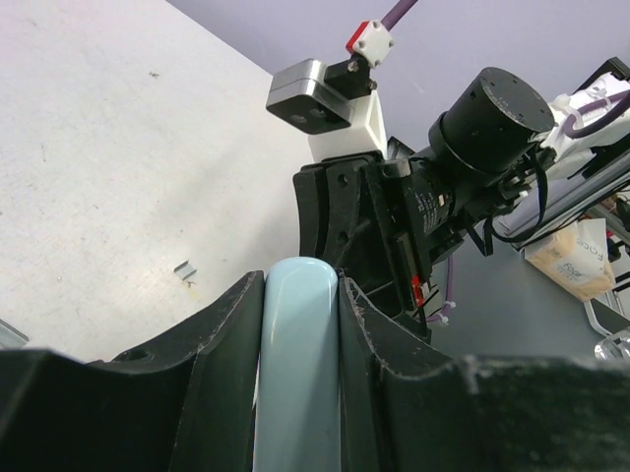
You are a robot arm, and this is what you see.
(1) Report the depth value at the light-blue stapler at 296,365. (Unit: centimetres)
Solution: 12.5 centimeters.
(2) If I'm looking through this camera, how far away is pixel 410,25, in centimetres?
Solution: 57.8 centimeters.
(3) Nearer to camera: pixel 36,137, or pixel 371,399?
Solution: Pixel 371,399.
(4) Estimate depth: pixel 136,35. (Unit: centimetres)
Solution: 54.1 centimeters.
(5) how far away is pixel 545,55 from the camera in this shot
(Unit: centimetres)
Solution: 55.5 centimeters.
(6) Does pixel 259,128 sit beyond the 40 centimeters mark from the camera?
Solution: Yes.
